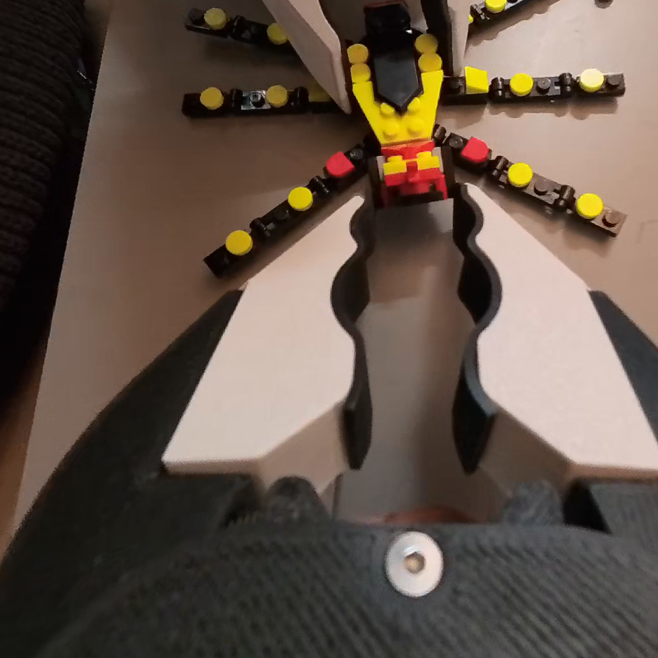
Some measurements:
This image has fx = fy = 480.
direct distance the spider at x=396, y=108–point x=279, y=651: 13.8 centimeters
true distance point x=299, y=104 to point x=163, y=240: 6.8 centimeters
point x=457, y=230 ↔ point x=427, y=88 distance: 5.5 centimeters
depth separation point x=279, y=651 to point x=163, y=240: 12.5 centimeters
